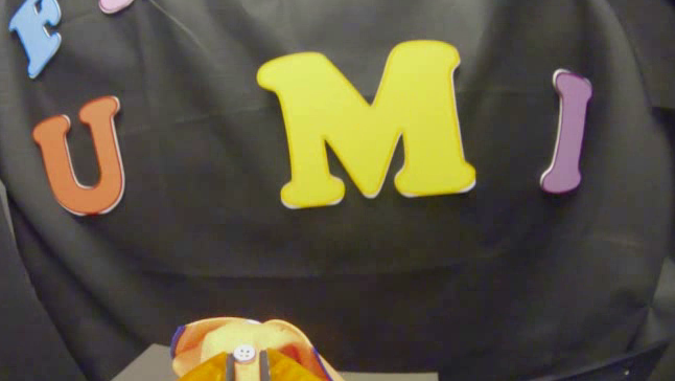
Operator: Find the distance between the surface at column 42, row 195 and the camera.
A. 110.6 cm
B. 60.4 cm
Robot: B
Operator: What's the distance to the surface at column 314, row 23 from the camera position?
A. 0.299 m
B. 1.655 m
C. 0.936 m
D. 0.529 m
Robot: D
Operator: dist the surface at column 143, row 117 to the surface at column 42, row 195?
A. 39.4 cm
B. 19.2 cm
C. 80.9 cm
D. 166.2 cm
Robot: A
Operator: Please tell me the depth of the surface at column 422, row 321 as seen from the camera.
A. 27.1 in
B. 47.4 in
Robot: A
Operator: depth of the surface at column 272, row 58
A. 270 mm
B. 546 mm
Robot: B
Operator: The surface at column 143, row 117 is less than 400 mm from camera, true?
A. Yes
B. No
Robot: B
